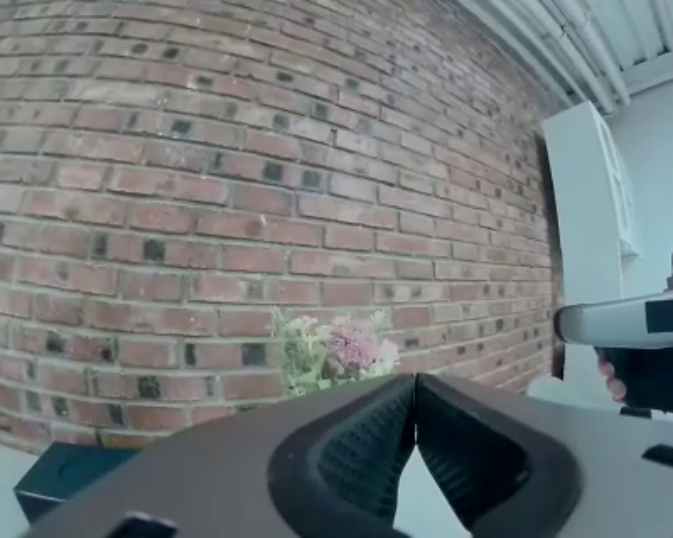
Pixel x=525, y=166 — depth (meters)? Looking through the camera, pixel x=525, y=166 is about 0.880 m away.
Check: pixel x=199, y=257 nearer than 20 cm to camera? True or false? False
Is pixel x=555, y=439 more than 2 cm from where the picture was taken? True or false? True
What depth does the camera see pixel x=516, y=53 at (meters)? The depth of pixel x=516, y=53 is 1.017 m.
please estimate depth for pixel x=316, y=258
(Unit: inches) The estimated depth of pixel x=316, y=258 from the camera is 21.8 in.
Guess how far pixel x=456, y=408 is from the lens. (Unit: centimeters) Measured from the camera, pixel x=456, y=408 is 7.3 cm away.
